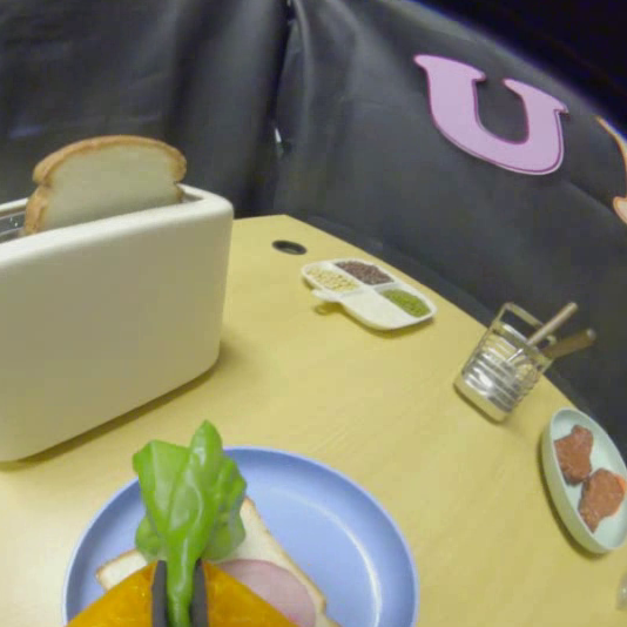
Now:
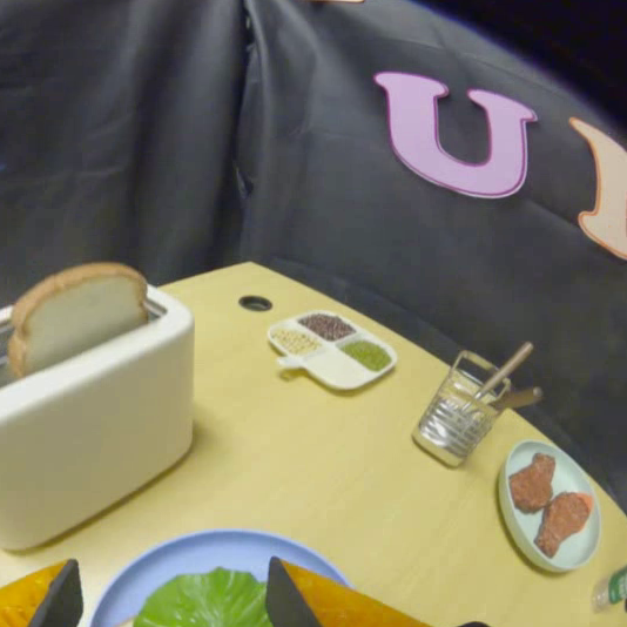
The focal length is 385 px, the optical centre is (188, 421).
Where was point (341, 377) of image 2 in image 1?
[379, 317]
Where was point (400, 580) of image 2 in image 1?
[445, 534]
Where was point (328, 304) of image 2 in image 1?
[364, 256]
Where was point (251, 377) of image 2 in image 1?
[285, 307]
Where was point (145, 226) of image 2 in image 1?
hidden
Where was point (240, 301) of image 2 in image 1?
[273, 244]
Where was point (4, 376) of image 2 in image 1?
[15, 236]
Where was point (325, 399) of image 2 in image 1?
[363, 337]
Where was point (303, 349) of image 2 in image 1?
[340, 287]
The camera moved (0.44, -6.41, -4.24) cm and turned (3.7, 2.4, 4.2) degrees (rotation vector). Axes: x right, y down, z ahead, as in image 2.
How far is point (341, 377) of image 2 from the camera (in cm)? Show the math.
In image 1: (379, 317)
Lens distortion: too large to triangulate
Depth by eye ≈ 45.3 cm
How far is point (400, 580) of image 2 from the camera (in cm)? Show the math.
In image 1: (445, 534)
Lens distortion: too large to triangulate
Depth by eye ≈ 28.5 cm
